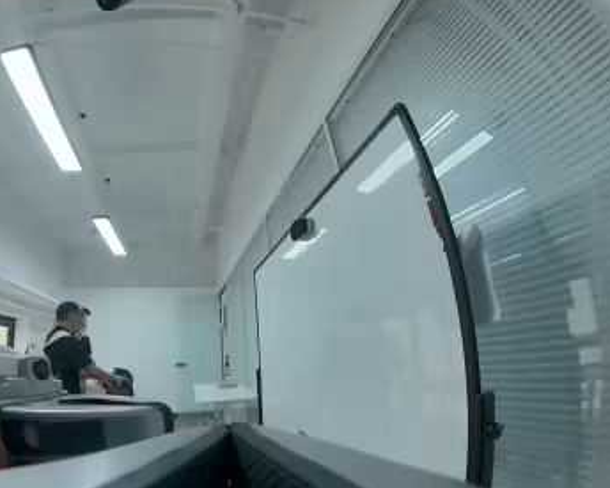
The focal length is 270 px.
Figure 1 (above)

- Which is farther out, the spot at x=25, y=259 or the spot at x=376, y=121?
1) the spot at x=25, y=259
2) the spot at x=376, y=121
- 1)
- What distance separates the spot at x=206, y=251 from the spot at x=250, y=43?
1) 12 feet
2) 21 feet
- 1)
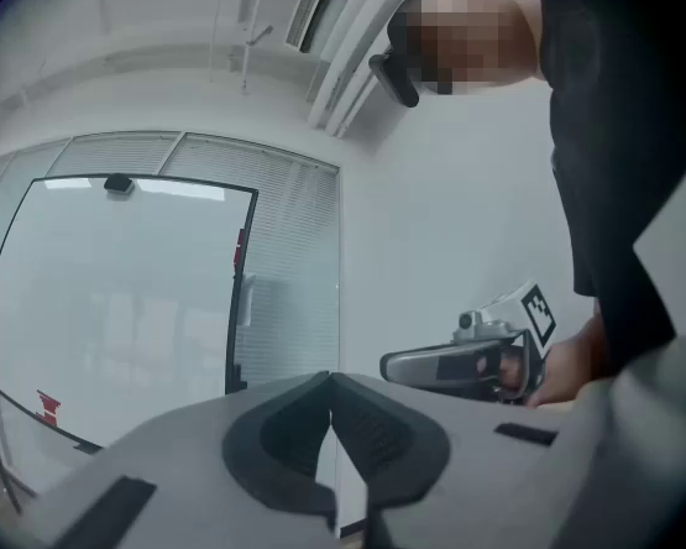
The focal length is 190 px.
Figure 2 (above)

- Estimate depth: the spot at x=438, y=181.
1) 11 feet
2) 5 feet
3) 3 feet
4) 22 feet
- 3)
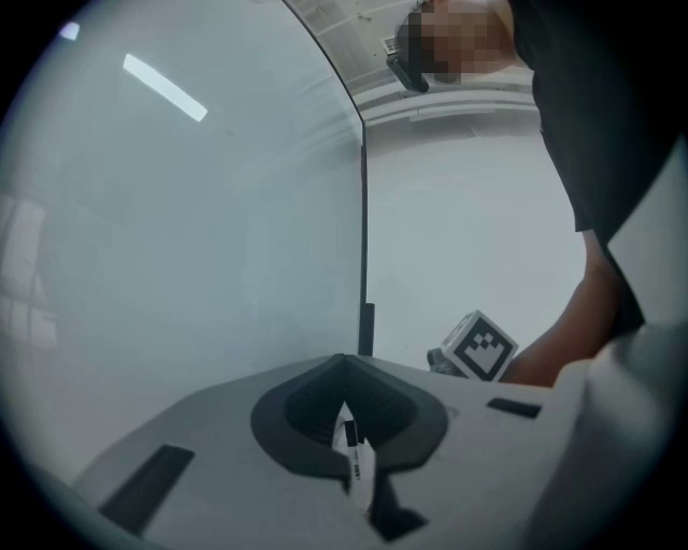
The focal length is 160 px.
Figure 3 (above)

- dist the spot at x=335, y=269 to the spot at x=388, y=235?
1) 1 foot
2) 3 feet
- 2)
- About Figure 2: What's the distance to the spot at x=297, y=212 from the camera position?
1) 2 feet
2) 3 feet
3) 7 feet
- 2)
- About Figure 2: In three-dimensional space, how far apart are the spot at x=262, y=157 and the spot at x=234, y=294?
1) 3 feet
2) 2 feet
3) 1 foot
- 1)
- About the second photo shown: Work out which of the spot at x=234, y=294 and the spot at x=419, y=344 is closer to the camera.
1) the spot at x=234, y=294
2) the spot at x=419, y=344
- 1)
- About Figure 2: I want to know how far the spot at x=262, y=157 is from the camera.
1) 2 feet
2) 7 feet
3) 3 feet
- 3)
